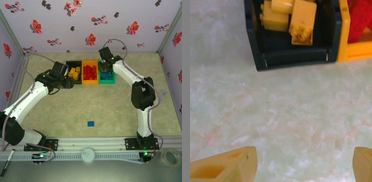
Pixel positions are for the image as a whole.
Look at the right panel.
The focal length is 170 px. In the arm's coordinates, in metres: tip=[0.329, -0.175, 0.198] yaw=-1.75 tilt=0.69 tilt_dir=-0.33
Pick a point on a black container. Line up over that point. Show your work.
Black container: at (290, 59)
Where the gripper would land: (291, 128)
Offset right in the image ~ -0.006 m
Offset up in the image ~ 0.099 m
Image right, in the arm's axes = (cos(yaw), sin(yaw)) = (cos(-1.75), sin(-1.75)) = (-0.178, -0.984)
Image up, in the arm's axes = (-sin(yaw), cos(yaw)) = (0.984, -0.178)
Move = offset right * image right + offset up * image up = -0.006 * (-0.178, -0.984) + 0.099 * (0.984, -0.178) = (0.098, -0.012) m
New position = tip + move = (0.329, -0.175) + (0.098, -0.012) = (0.427, -0.187) m
Length of the move = sqrt(0.098**2 + (-0.012)**2) = 0.099 m
Lined up before the move (within 0.02 m)? 0.099 >= 0.02, so no
